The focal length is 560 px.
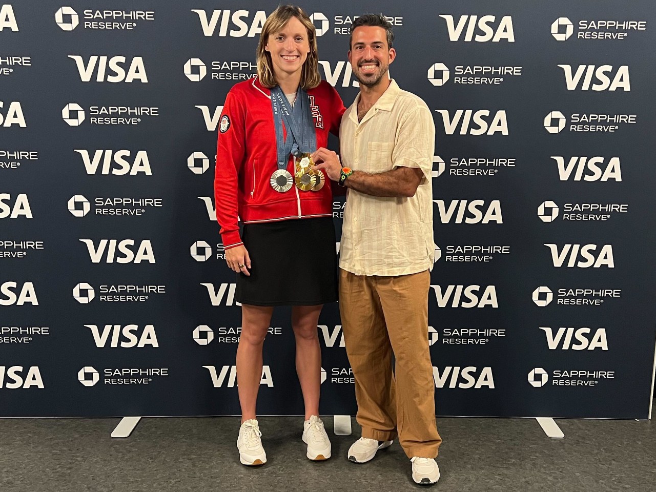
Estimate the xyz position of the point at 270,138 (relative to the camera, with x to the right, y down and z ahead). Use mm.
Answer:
(-214, -398, 2093)

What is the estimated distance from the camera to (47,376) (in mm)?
2741

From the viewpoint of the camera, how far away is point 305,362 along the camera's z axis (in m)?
2.37

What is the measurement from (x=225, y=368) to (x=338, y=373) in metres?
0.55

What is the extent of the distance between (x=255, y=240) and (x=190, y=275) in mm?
658

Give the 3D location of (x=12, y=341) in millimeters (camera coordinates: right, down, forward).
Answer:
(-1507, 453, 2708)

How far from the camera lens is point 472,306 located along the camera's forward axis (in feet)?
8.81

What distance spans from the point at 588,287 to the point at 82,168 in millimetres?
2415

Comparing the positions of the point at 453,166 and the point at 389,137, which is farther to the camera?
the point at 453,166

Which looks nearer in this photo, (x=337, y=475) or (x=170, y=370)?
(x=337, y=475)

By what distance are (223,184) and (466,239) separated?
3.86ft

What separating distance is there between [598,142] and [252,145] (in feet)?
5.15

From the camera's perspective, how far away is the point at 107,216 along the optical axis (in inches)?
103

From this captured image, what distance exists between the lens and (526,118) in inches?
99.4

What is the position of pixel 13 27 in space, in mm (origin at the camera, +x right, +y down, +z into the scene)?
(-1371, -949, 2472)

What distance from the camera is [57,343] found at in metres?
2.72

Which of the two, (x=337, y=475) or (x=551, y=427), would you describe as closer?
(x=337, y=475)

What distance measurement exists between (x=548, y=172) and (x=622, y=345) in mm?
921

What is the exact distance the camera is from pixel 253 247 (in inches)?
85.2

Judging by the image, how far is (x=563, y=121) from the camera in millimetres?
2523

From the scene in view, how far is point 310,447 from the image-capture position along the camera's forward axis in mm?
2339
